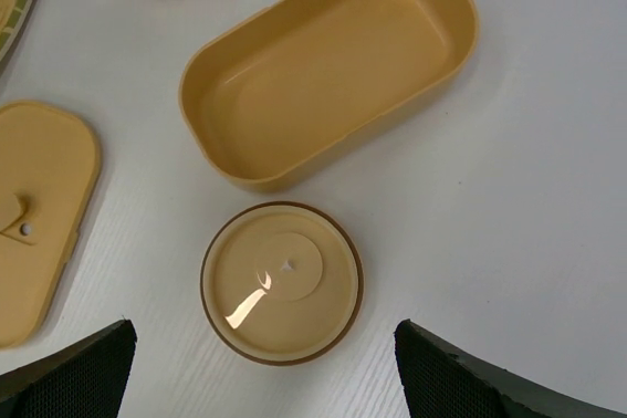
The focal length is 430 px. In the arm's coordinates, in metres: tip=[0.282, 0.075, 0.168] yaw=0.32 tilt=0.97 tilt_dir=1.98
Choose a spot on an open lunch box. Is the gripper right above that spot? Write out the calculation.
Open lunch box: at (328, 83)
Spot straight below the gripper: (289, 319)
Gap right in the picture: about 0.026 m
Gap up in the picture: about 0.167 m
Picture right, in the arm's axes = (cos(yaw), sin(yaw)) = (cos(0.32), sin(0.32)) = (0.949, 0.315)
Picture up, in the arm's axes = (-sin(yaw), cos(yaw)) = (-0.315, 0.949)
Move = gap right * picture right + gap up * picture up = 0.026 * (0.949, 0.315) + 0.167 * (-0.315, 0.949) = (-0.028, 0.167) m
Target = tip + move = (0.282, 0.075) + (-0.028, 0.167) = (0.254, 0.242) m
Distance to move = sqrt((-0.028)^2 + 0.167^2) = 0.169 m
Lined up (within 0.02 m)? 0.169 >= 0.02, so no
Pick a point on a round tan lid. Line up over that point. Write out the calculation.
Round tan lid: at (281, 282)
Spot straight below the gripper: (289, 319)
Gap right in the picture: about -0.006 m
Gap up in the picture: about 0.024 m
Picture right, in the arm's axes = (cos(yaw), sin(yaw)) = (cos(0.32), sin(0.32)) = (0.949, 0.315)
Picture up, in the arm's axes = (-sin(yaw), cos(yaw)) = (-0.315, 0.949)
Move = gap right * picture right + gap up * picture up = -0.006 * (0.949, 0.315) + 0.024 * (-0.315, 0.949) = (-0.013, 0.021) m
Target = tip + move = (0.282, 0.075) + (-0.013, 0.021) = (0.269, 0.096) m
Distance to move = sqrt((-0.013)^2 + 0.021^2) = 0.025 m
Lined up before the move (within 0.02 m)? 0.025 >= 0.02, so no
